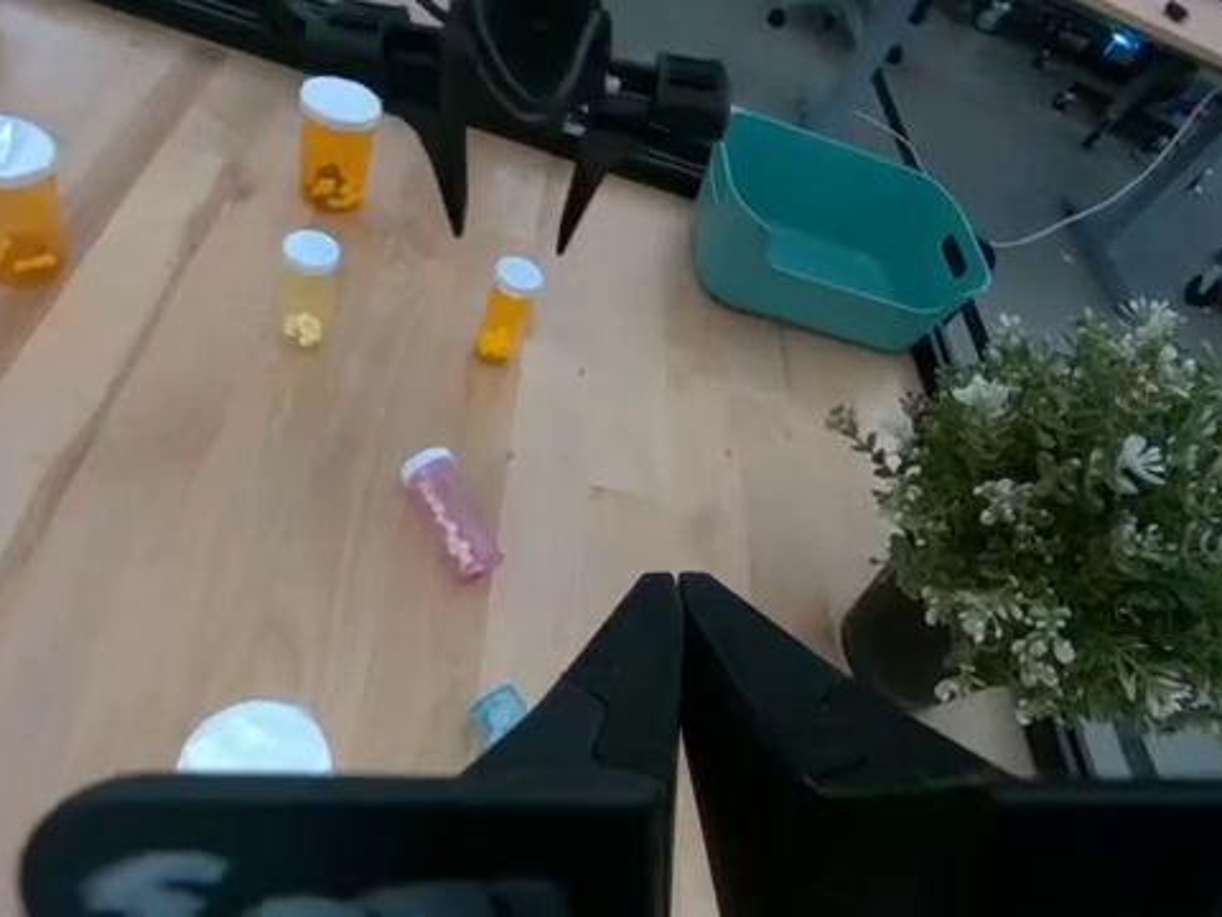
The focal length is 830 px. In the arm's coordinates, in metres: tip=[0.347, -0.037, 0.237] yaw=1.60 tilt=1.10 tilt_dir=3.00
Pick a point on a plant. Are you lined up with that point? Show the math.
Plant: at (1123, 548)
Spot straight below the gripper: below the picture
Gap right in the picture: about 0.205 m
Gap up in the picture: about 0.103 m
Picture right, in the arm's axes = (cos(yaw), sin(yaw)) = (cos(1.60), sin(1.60)) = (-0.029, 1.000)
Picture up, in the arm's axes = (-sin(yaw), cos(yaw)) = (-1.000, -0.029)
Move = gap right * picture right + gap up * picture up = 0.205 * (-0.029, 1.000) + 0.103 * (-1.000, -0.029) = (-0.109, 0.202) m
Target = tip + move = (0.347, -0.037) + (-0.109, 0.202) = (0.238, 0.165) m
Distance to move = sqrt((-0.109)^2 + 0.202^2) = 0.230 m
Lined up (within 0.02 m)? 0.230 >= 0.02, so no
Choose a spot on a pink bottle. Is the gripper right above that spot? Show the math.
Pink bottle: at (431, 480)
Spot straight below the gripper: below the picture
Gap right in the picture: about -0.017 m
Gap up in the picture: about 0.196 m
Picture right, in the arm's axes = (cos(yaw), sin(yaw)) = (cos(1.60), sin(1.60)) = (-0.029, 1.000)
Picture up, in the arm's axes = (-sin(yaw), cos(yaw)) = (-1.000, -0.029)
Move = gap right * picture right + gap up * picture up = -0.017 * (-0.029, 1.000) + 0.196 * (-1.000, -0.029) = (-0.196, -0.023) m
Target = tip + move = (0.347, -0.037) + (-0.196, -0.023) = (0.151, -0.060) m
Distance to move = sqrt((-0.196)^2 + (-0.023)^2) = 0.197 m
Lined up (within 0.02 m)? 0.197 >= 0.02, so no
